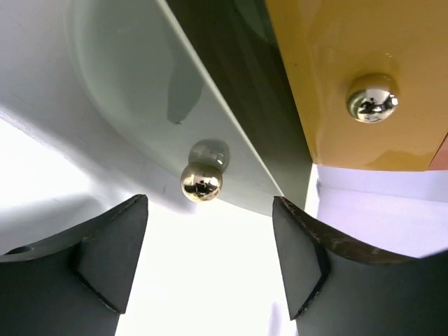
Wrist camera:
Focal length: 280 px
I need to move sideways to line up with the drawer knob at pixel <202, 182>, and the move is 4 mm left.
The left-right offset of the yellow drawer at pixel <336, 69> with respect to the end effector is 61 mm right.
Along where the gripper points, the separation between its tips and the drawer knob at pixel <202, 182> is 6 mm.
In the gripper's forward direction, the gap from the tips to the yellow drawer at pixel <336, 69> measures 38 mm.
